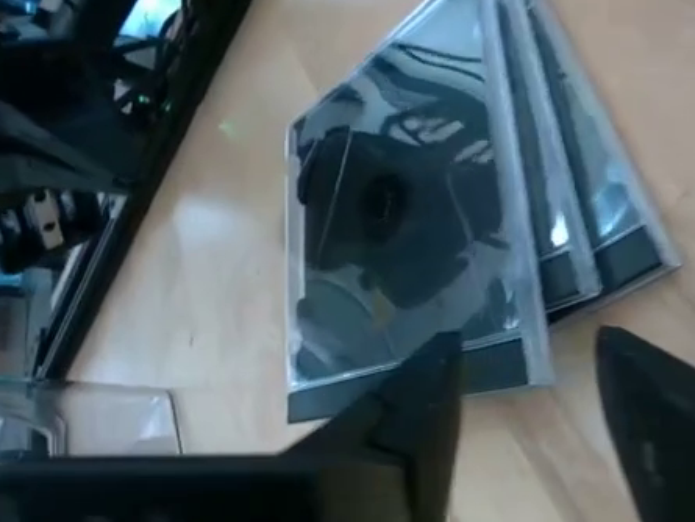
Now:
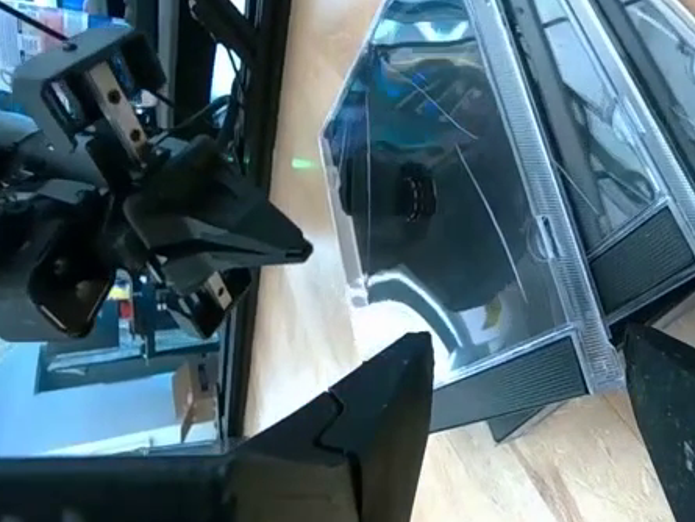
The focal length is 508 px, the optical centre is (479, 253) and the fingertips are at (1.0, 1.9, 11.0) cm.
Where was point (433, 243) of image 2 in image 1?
[394, 246]
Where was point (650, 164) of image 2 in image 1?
[566, 221]
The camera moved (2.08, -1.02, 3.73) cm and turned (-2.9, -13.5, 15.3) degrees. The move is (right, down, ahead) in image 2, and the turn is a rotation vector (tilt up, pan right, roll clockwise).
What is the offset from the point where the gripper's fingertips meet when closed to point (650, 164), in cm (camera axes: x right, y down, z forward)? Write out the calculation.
Same point in image 1: (566, 221)
Lens distortion: small
With the camera's turn undone = (566, 221) rotated by (2.9, 13.5, -15.3) degrees = (680, 152)
Parallax in x = 680 − 650 = 30 px
Pixels from centre = 680 − 479 = 201 px
Depth = (focal length × move right − pixels from centre × move ahead) / parallax = (508 × 2.08 − 201 × 3.73) / 30 = (1056.64 − 749.73) / 30 = 306.91 / 30 = 10.2 cm
Right of the camera = (x − centre x) × depth / focal length = (650 − 479) × 10.2 / 508 = 3.4 cm
Down from the camera = (y − centre y) × depth / focal length = (164 − 253) × 10.2 / 508 = -1.8 cm
Offset = (right, down, depth) − fingertips = (3.4, -1.8, 10.2) − (1.0, 1.9, 11.0) = (2.4, -3.7, -0.8) cm
Between the fingers? no
